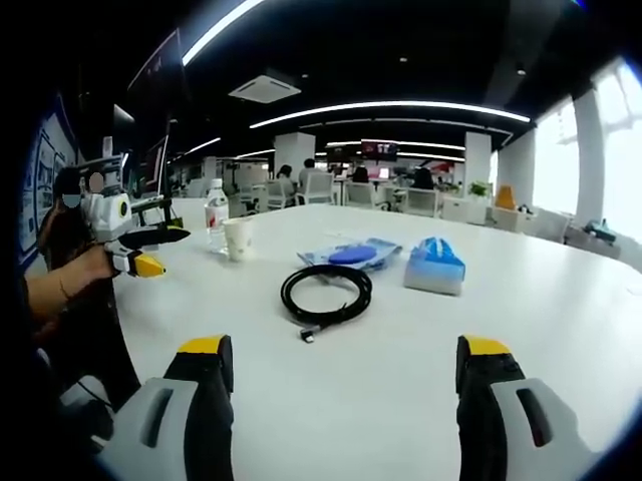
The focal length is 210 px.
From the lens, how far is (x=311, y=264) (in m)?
0.389

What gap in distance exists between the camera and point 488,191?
2.272 m

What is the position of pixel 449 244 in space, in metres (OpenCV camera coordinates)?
(0.352, -0.004, 0.616)

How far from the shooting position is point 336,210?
1.127 metres

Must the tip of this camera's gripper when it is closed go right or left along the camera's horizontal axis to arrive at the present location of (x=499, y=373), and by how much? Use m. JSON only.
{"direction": "right", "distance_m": 0.055}

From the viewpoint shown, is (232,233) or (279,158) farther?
(279,158)

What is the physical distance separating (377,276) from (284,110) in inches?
172.54

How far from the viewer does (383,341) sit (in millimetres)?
227

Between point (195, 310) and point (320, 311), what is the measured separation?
7.48 inches

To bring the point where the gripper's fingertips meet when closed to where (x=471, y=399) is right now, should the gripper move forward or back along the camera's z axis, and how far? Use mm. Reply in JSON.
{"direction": "back", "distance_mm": 75}

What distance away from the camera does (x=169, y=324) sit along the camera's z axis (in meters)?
0.207

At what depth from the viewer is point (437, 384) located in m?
0.158

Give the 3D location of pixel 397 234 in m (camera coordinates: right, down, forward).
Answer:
(0.194, -0.034, 0.691)

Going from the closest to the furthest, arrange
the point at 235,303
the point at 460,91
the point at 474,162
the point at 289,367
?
the point at 289,367, the point at 235,303, the point at 460,91, the point at 474,162

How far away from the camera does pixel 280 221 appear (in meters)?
0.843

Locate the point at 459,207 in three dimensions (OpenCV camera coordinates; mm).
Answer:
(1503, -465, 2328)

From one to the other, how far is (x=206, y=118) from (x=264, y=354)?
492.5 centimetres

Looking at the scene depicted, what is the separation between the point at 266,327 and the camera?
241 mm

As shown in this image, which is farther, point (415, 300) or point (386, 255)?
point (386, 255)

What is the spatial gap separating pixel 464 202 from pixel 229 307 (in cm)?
274.2

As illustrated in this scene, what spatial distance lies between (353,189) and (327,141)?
10.165 ft

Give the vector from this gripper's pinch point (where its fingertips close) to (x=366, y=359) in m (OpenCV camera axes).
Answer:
(0.017, 0.065, 0.072)

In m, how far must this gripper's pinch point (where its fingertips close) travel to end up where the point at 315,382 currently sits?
0.090

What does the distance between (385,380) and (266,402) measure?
0.113m

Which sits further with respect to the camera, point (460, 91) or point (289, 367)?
point (460, 91)

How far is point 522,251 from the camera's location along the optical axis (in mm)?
569

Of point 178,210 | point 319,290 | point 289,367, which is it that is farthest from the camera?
point 178,210
